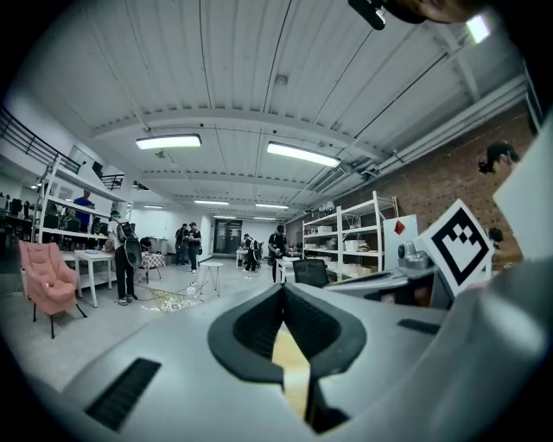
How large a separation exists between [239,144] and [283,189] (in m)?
2.12

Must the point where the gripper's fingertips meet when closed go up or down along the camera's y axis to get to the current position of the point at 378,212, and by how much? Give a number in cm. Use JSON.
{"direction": "up", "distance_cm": 16.2}

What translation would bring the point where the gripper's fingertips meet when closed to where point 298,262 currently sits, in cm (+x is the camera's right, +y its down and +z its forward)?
(25.3, 50.9, 155.6)

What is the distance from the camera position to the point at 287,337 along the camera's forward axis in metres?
0.52

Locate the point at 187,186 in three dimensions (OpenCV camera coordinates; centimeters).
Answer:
(-302.0, -112.1, 376.4)

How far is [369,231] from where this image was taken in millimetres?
2231

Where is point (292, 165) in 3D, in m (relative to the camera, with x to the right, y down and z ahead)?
(0.316, -1.257, 2.872)

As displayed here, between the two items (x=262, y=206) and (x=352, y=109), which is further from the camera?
(x=262, y=206)

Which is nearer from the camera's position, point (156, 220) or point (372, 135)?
point (372, 135)

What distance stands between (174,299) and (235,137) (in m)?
2.56

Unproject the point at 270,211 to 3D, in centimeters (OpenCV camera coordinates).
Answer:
(-34.4, -33.8, 509.5)

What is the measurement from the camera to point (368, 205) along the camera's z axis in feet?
6.86

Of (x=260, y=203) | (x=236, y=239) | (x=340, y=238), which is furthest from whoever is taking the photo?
(x=236, y=239)

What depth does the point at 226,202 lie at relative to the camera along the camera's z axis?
445.0cm

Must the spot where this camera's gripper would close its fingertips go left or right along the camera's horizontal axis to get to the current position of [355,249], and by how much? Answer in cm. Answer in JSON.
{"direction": "right", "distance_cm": 144.4}

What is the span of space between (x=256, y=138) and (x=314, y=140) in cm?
103.7

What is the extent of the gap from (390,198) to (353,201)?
1.05 m

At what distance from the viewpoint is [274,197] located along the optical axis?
4.74 m

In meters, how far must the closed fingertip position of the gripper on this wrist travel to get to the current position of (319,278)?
1.76

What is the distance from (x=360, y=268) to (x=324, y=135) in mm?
2307

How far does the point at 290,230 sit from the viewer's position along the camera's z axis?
5533 mm

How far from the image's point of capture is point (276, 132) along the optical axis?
6.295ft

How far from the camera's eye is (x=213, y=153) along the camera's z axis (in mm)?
2403

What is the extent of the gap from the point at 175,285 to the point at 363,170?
16.296 ft

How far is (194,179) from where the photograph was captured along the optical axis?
3160mm

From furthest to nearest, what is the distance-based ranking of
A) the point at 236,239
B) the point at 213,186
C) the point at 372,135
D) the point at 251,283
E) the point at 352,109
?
the point at 236,239 > the point at 213,186 > the point at 251,283 > the point at 372,135 > the point at 352,109

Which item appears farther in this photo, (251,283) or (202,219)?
(202,219)
